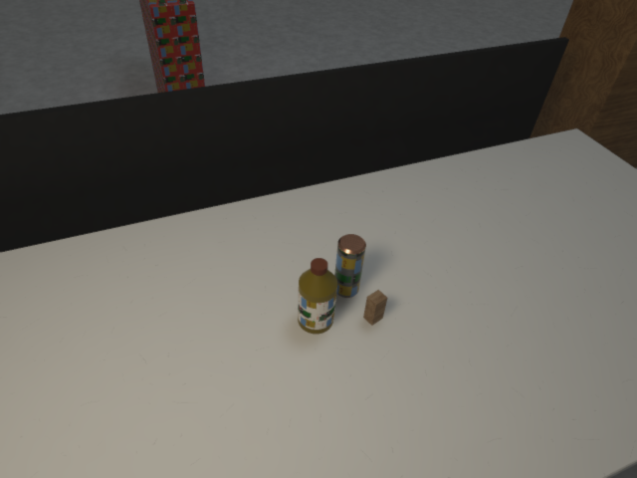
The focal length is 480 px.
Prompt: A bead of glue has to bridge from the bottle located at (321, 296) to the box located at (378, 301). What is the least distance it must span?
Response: 6 cm

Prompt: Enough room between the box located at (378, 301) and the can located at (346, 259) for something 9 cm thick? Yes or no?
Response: no

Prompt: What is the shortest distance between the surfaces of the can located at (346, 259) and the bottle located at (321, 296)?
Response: 4 cm

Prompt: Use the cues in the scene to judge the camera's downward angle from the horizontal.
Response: 44 deg

